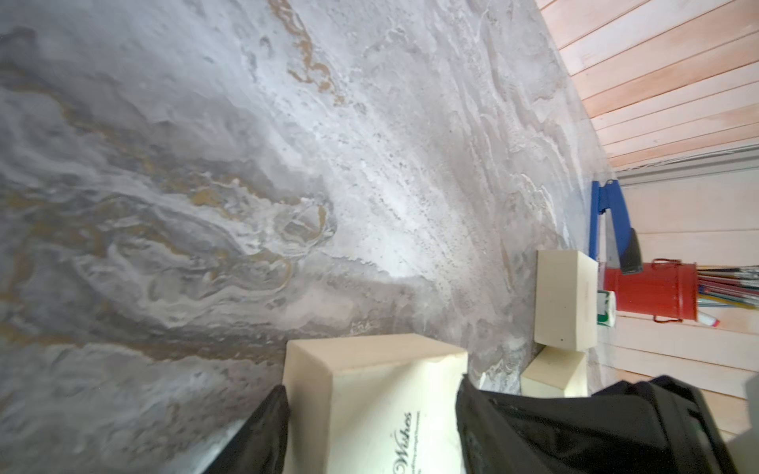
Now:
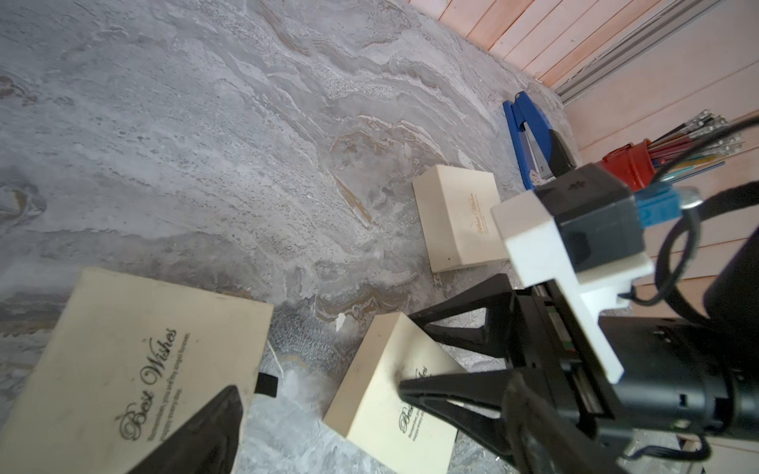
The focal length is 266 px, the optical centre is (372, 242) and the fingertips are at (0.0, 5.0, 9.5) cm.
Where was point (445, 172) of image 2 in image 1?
[579, 257]
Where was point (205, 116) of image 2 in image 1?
[441, 151]
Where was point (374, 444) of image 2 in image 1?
out of view
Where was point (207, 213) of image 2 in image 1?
[428, 257]
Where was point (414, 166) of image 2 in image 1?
[540, 234]
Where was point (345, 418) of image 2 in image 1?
out of view
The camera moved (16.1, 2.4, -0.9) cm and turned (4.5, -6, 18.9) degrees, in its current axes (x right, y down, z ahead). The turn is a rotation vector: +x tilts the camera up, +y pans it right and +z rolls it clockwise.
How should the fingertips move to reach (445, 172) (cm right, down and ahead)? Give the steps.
Match in image 1: (579, 257)
Lens distortion: small
With the camera's turn undone = (579, 257) rotated by (-4.5, 6, -18.9) degrees = (623, 201)
Shift in x = 623 - 445 = 178 px
Pixels from centre = 623 - 372 = 251 px
Depth = (focal length · move right - pixels from centre · move ahead) / shift = (266 · 16.1 - 251 · (-0.9)) / 178 = (4282.6 - (-225.9)) / 178 = 4508.5 / 178 = 25.3 cm
Right of the camera ≈ 7.0 cm
Down from the camera ≈ -6.2 cm
Offset = (right, down, depth) - fingertips = (7.0, -6.2, 25.3) - (0.0, 5.0, 9.5) = (7.0, -11.2, 15.8) cm
Between the fingers? no
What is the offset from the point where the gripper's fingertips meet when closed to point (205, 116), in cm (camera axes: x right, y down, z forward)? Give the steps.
Match in image 1: (441, 151)
Lens distortion: small
With the camera's turn undone = (441, 151) rotated by (-4.5, 6, -18.9) degrees = (439, 150)
Shift in x = 439 - 205 = 234 px
Pixels from centre = 439 - 372 = 67 px
Depth = (focal length · move right - pixels from centre · move ahead) / shift = (266 · 16.1 - 67 · (-0.9)) / 234 = (4282.6 - (-60.3)) / 234 = 4342.9 / 234 = 18.6 cm
Right of the camera ≈ -11.7 cm
Down from the camera ≈ -8.2 cm
Offset = (right, down, depth) - fingertips = (-11.7, -8.2, 18.6) - (0.0, 5.0, 9.5) = (-11.7, -13.2, 9.1) cm
Between the fingers? no
